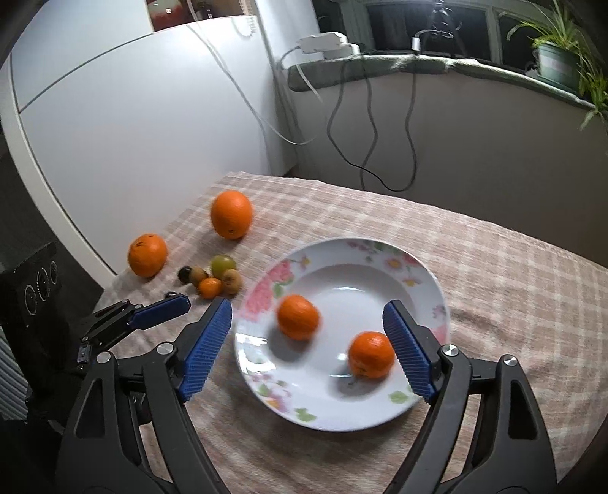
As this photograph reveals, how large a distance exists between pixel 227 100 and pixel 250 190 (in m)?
0.261

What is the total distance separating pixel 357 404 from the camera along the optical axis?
0.435ft

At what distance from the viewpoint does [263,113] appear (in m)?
0.573

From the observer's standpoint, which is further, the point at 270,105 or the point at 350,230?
the point at 270,105

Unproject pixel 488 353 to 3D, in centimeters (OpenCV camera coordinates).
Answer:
(16.1, 9.9, 14.0)

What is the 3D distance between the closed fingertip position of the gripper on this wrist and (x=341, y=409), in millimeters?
85

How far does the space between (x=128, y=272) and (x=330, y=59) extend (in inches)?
25.41

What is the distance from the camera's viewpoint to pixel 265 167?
64.6 cm

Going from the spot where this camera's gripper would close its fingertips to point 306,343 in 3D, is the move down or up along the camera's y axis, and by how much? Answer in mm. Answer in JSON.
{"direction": "down", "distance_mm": 54}

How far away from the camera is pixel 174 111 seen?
37.6cm

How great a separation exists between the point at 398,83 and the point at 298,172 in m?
0.452

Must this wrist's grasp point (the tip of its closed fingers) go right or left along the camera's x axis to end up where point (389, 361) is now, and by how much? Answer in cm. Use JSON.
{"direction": "right", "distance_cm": 5.8}

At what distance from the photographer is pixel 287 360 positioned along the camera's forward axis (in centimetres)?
17.9

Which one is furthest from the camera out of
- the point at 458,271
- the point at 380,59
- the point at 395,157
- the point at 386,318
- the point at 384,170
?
the point at 384,170

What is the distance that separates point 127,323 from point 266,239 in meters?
0.207

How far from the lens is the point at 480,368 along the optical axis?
59 millimetres

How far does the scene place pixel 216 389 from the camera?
0.174 meters

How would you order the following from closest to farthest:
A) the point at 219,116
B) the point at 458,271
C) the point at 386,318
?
1. the point at 386,318
2. the point at 458,271
3. the point at 219,116

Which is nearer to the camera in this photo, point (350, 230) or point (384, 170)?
point (350, 230)

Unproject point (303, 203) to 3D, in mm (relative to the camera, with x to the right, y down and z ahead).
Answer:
(-4, -57, 354)

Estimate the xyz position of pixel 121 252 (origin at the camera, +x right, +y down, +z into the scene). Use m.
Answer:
(-0.369, 0.024, 0.362)

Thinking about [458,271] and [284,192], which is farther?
[284,192]

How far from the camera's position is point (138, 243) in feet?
0.963

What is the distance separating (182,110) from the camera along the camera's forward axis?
1.278ft

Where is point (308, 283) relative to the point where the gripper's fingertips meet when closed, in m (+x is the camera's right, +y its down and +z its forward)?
(0.002, 0.006, 0.100)

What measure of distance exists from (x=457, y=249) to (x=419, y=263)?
0.083 metres

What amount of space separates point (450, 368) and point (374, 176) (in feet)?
1.956
